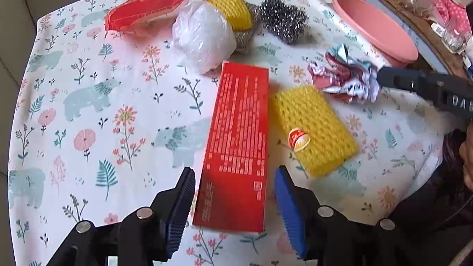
To be in the horizontal centre of the wrist-camera image, the red bag @ [147, 7] would need to be nudged to the right.
Pushing the long red box @ [238, 146] to the steel scourer @ [283, 21] moves it, in depth from the camera, farther
Which way the red bag @ [147, 7] moves to reach the long red box @ [238, 146], left or right in the image: right.
To reach the steel scourer @ [283, 21], the white plastic bag @ [203, 38] would have to move horizontally in the image, toward the right.
the on-screen vertical direction for getting the long red box @ [238, 146] to the white plastic bag @ [203, 38] is up
In image terms, the vertical direction the red bag @ [147, 7] must move to reach the long red box @ [238, 146] is down.
The long red box @ [238, 146] is the target; the vertical direction the steel scourer @ [283, 21] needs to travel in the image is down.
